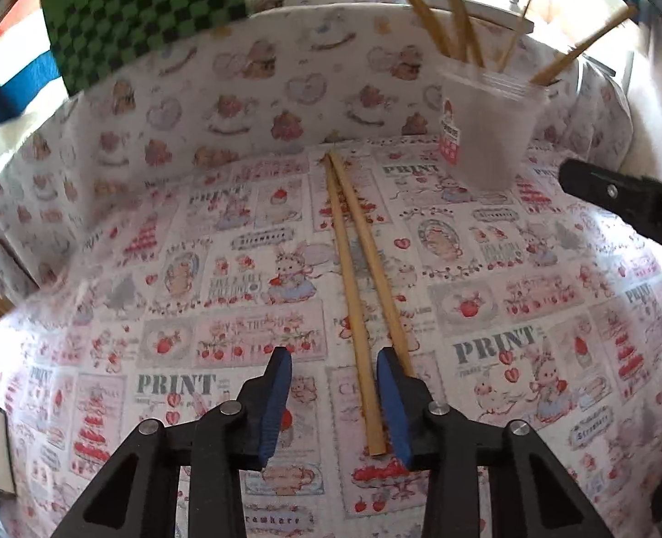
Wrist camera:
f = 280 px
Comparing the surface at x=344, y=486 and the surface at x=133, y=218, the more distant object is the surface at x=133, y=218.
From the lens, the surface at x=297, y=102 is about 22.1 centimeters away.
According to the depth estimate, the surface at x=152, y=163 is 22.8 centimeters from the camera.
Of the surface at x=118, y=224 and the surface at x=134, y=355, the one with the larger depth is the surface at x=118, y=224.
